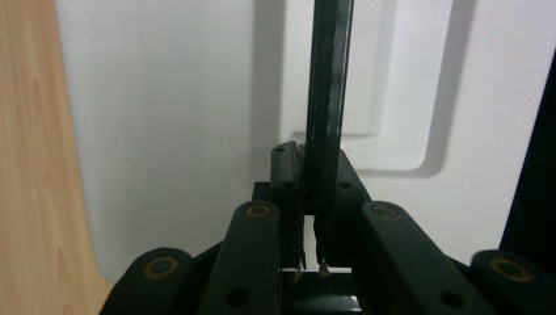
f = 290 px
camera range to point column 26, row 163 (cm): 29.0
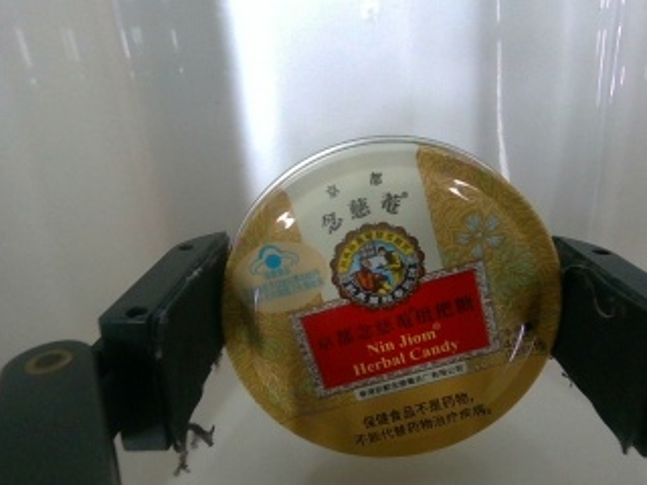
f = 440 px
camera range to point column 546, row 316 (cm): 8.7
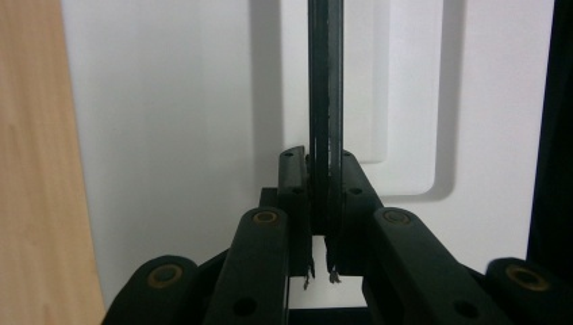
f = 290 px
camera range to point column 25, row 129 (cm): 25.8
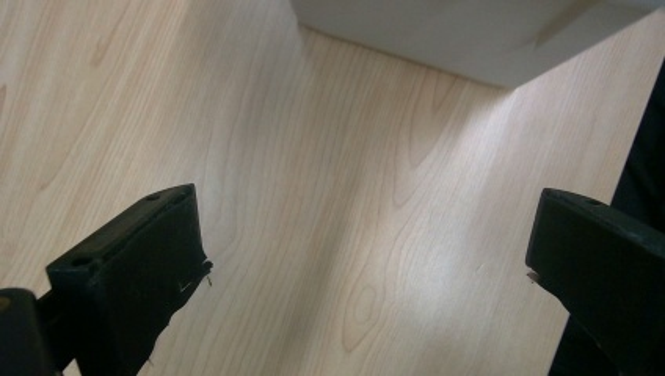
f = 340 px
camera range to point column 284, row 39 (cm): 22.4
